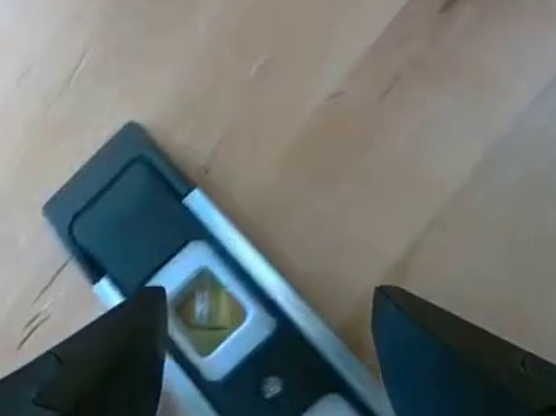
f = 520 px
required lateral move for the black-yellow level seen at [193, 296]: Left
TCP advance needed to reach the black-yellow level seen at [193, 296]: 1.2 in
